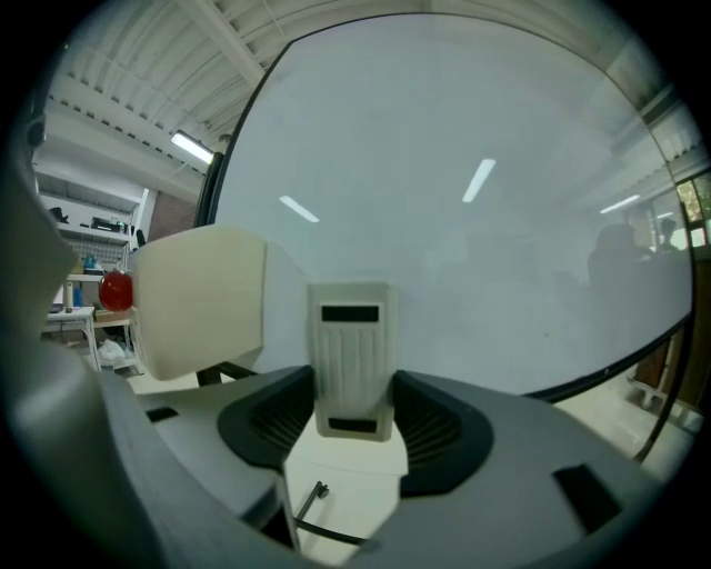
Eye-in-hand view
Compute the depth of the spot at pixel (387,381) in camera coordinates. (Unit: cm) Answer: about 8.4 centimetres
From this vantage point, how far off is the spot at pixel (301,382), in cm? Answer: about 8.7 centimetres
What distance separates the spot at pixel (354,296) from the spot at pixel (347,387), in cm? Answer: about 5.3 centimetres
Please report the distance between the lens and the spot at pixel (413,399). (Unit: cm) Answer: about 6.8 centimetres
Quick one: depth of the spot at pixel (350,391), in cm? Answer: about 8.7 centimetres
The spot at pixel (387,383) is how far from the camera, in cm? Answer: about 8.4 centimetres
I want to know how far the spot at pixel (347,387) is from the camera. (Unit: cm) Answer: about 8.8 centimetres
